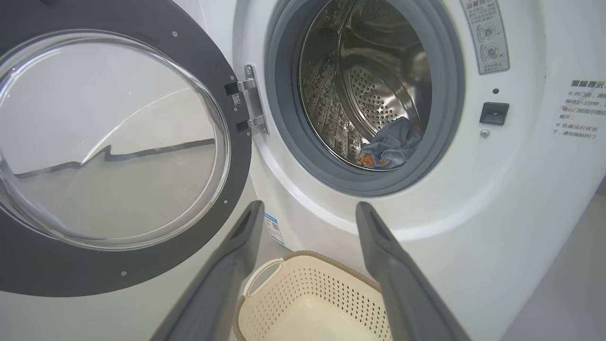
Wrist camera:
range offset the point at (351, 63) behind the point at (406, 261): 0.622 m
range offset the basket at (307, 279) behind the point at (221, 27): 0.146 m
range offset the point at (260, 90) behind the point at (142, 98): 0.091 m
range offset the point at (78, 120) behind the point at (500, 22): 0.145 m
